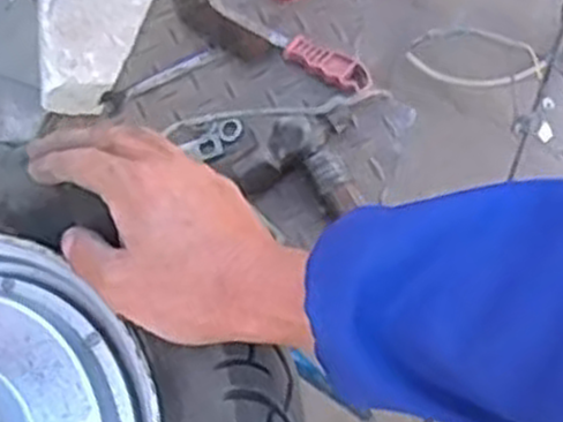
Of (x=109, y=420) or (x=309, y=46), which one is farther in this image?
(x=309, y=46)

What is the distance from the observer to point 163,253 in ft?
1.511

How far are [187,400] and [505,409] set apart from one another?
0.573 feet

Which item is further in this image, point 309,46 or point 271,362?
point 309,46

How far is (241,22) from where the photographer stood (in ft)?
3.148

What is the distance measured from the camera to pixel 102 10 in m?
1.591

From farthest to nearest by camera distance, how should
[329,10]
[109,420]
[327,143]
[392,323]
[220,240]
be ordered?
[329,10]
[327,143]
[109,420]
[220,240]
[392,323]

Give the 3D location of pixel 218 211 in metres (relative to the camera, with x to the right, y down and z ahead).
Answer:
(-0.032, 0.000, 0.480)

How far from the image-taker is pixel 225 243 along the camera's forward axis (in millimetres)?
467

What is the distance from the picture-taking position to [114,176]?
47.6 cm

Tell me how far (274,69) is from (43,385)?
50.1 centimetres

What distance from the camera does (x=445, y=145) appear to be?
1.743 metres

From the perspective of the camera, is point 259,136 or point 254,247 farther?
point 259,136

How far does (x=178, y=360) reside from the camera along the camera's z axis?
492 mm

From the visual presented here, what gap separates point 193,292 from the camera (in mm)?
460

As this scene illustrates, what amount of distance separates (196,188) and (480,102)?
1294 millimetres

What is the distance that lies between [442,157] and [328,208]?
0.935 meters

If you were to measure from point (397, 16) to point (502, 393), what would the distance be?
2.068 ft

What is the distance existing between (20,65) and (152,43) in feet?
2.812

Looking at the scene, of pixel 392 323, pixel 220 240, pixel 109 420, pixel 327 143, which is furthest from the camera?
pixel 327 143

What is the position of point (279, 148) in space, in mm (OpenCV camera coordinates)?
(-2, -59, 875)

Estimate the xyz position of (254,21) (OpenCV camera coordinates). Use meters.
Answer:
(-0.028, -0.198, 0.965)

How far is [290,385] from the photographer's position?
0.508 metres
